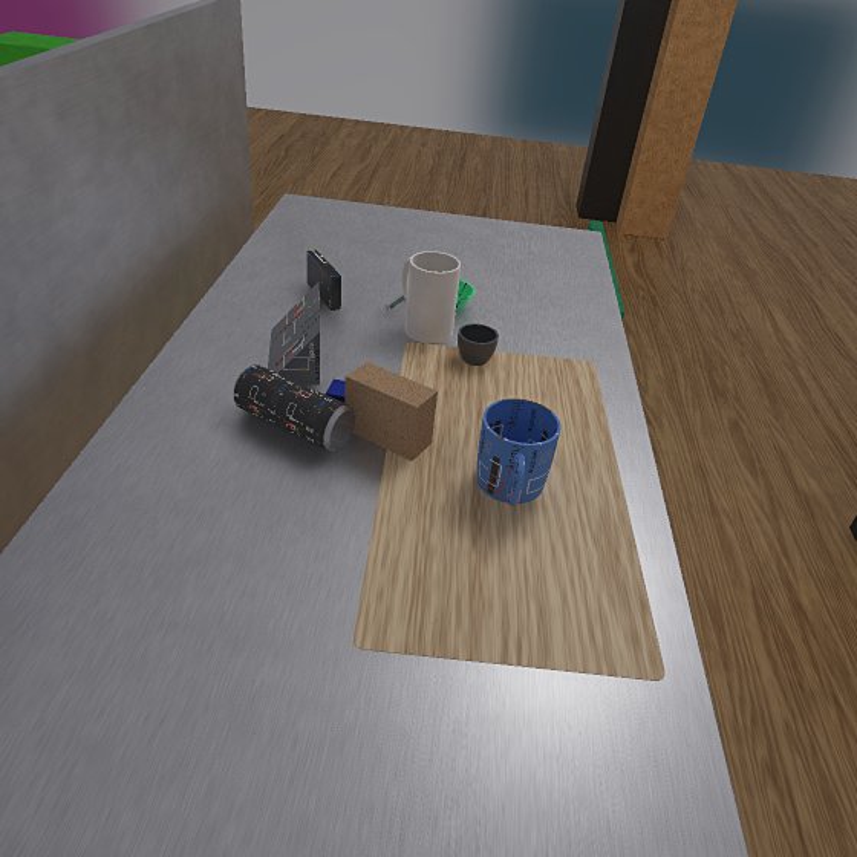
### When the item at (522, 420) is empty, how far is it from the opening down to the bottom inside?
3 in

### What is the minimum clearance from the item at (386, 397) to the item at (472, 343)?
6 in

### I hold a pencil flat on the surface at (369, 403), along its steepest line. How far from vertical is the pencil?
0 degrees

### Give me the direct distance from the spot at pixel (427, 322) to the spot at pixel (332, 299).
6 in

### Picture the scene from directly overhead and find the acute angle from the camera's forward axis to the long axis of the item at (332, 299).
33 degrees

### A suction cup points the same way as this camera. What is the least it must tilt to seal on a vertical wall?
37 degrees

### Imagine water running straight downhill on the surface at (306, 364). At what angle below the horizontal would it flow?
90 degrees

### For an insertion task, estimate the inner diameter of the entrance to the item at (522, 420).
3 in

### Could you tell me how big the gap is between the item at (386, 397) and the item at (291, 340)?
3 in

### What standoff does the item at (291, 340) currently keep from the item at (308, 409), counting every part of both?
1 in

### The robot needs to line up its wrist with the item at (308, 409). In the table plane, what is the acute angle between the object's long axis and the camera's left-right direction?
32 degrees

